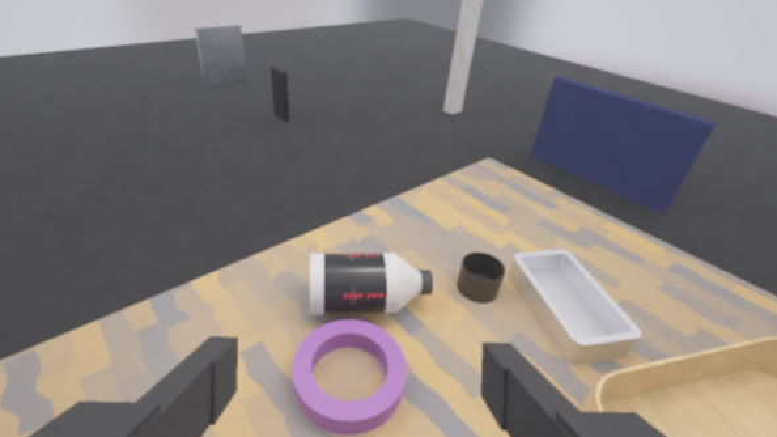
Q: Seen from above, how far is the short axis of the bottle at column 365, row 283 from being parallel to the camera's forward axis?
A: 7 degrees
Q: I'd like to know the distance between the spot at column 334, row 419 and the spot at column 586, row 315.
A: 0.33 meters
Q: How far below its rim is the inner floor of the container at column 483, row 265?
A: 0.04 meters
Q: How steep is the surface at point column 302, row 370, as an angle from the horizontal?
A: 0 degrees
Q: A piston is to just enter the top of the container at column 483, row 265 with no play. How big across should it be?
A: 0.05 meters
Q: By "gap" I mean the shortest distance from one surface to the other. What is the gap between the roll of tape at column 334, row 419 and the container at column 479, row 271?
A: 0.13 meters
